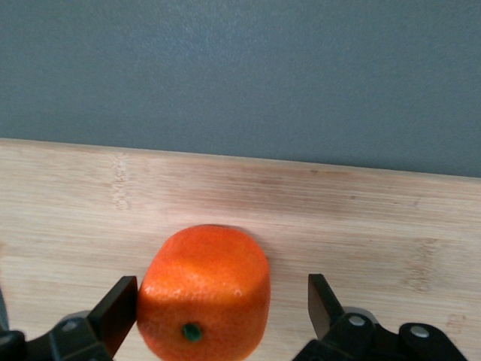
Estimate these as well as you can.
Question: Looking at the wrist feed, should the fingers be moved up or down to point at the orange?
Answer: Up.

